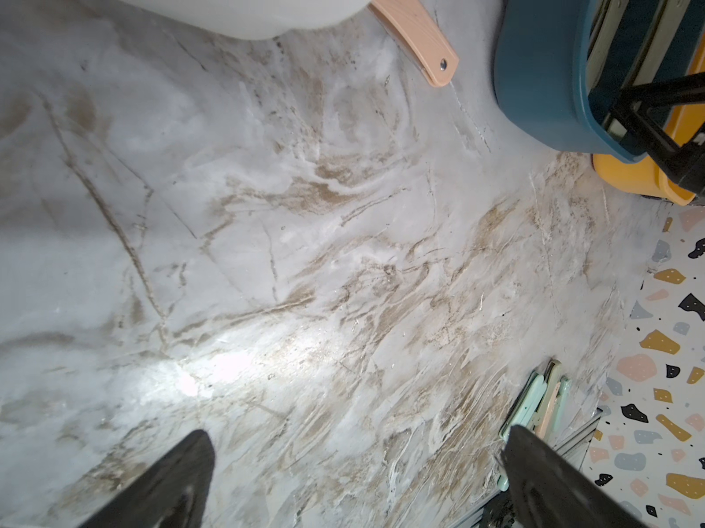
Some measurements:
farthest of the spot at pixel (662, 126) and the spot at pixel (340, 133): The spot at pixel (662, 126)
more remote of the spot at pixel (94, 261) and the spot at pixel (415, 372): The spot at pixel (415, 372)
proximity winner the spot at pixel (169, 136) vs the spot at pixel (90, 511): The spot at pixel (169, 136)
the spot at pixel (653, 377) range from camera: 561 mm
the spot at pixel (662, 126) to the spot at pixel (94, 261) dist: 380 mm
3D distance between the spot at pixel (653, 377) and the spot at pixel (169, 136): 837 mm
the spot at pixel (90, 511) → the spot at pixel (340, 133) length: 229 mm
